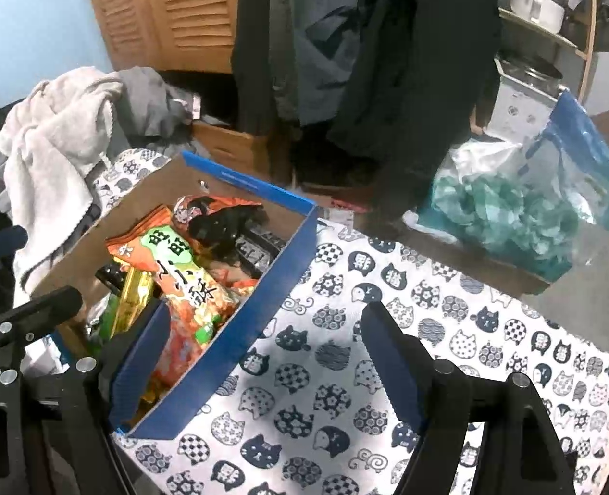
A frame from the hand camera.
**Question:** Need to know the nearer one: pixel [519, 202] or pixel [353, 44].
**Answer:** pixel [519, 202]

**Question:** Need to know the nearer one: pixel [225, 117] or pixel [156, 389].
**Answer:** pixel [156, 389]

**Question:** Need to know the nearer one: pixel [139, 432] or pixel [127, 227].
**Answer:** pixel [139, 432]

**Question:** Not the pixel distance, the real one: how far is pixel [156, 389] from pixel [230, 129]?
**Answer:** approximately 82.9 cm

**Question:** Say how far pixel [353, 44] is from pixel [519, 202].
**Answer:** approximately 43.5 cm

